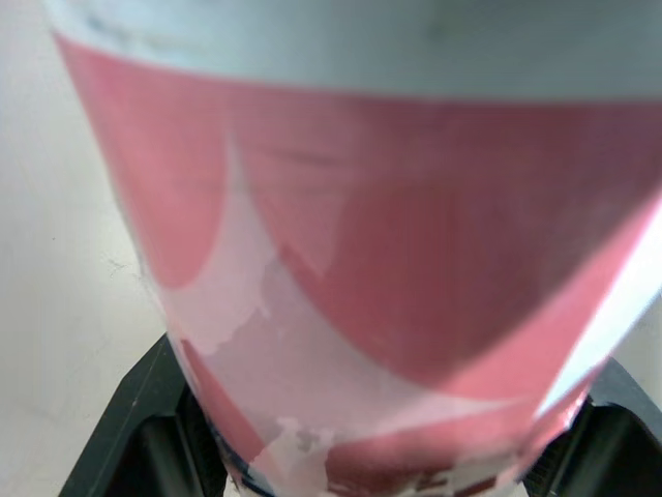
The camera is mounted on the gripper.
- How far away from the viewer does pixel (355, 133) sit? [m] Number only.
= 0.055
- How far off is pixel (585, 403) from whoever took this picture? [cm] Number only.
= 6.3
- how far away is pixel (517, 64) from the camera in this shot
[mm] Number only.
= 60
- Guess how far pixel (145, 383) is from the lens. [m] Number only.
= 0.067
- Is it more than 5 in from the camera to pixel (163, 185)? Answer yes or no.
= no
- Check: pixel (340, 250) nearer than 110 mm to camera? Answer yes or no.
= yes
